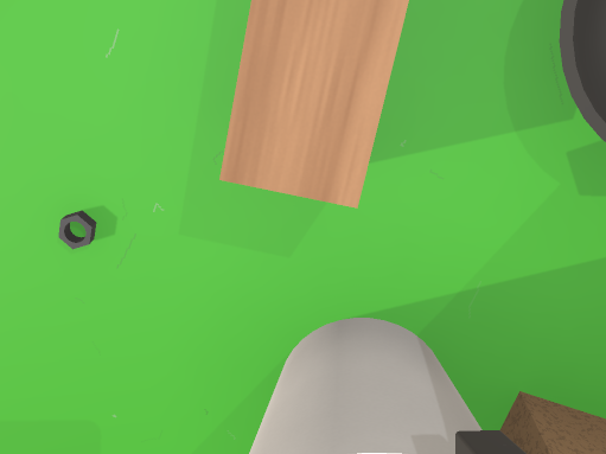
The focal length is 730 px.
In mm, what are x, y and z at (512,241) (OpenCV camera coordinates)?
(59, 4, 214)

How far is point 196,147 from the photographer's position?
0.682ft

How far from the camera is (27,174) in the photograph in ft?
0.694

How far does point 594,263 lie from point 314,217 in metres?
0.080

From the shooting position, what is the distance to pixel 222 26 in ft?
0.648

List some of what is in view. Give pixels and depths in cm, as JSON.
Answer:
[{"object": "block", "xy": [316, 71], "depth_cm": 16.0}, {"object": "nut", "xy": [70, 236], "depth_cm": 21.5}, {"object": "cup", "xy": [351, 422], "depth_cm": 15.3}]

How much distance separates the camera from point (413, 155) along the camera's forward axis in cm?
20.7

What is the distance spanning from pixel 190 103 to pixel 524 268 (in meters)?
0.106

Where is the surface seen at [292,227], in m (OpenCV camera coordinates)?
(-0.003, 0.000, 0.214)

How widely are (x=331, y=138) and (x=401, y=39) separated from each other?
4.9cm

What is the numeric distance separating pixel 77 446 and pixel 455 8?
0.180m

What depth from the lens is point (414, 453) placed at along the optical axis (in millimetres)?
140

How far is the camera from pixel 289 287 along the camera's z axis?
22.0cm

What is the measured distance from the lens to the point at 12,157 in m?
0.210

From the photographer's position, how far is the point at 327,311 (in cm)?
22.2
